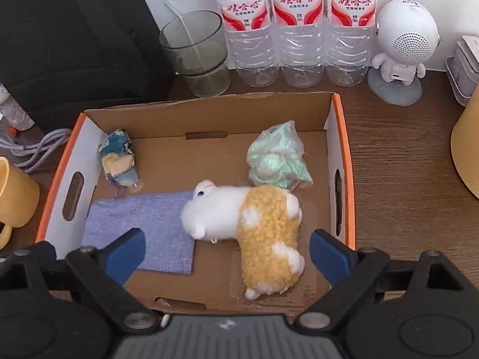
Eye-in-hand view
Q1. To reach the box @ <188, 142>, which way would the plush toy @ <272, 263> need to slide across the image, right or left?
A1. left

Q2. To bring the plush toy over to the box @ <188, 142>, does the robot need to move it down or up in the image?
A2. up

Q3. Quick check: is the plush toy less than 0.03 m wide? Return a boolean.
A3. false

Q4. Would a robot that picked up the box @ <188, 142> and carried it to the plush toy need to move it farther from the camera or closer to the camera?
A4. closer

